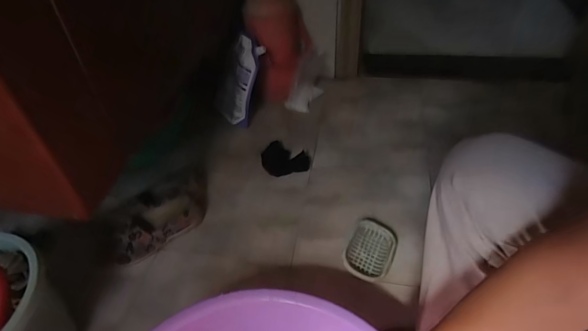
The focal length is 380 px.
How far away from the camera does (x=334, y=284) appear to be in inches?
29.74

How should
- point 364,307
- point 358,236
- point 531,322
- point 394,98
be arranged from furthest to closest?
point 394,98, point 358,236, point 364,307, point 531,322

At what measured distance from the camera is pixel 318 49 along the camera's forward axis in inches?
47.17

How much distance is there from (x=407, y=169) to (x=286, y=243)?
0.38m

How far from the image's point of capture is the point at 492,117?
1.11 m

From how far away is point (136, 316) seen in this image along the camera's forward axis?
2.409ft

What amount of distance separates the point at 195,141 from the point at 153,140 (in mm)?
104

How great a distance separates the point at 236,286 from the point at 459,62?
108.4cm

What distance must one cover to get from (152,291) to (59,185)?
1.180 ft

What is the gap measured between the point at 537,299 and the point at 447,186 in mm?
150

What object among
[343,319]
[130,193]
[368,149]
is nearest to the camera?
[343,319]

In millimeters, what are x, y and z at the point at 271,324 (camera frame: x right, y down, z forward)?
(-34, 240, 575)

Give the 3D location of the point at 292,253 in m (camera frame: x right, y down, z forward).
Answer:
(-0.004, 0.189, 0.813)

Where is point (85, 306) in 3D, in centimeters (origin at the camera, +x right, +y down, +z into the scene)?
(-40.2, 27.1, 72.7)

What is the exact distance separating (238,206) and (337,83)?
544 mm

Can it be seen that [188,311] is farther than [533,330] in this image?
Yes

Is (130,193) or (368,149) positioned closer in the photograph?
(130,193)

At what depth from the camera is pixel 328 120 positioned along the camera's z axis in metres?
1.11

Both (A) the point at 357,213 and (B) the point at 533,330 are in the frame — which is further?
(A) the point at 357,213

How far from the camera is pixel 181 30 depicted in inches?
44.46

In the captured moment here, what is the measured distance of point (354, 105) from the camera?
117.5cm

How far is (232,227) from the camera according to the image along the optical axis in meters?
0.86

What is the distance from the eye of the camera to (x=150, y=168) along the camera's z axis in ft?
3.09
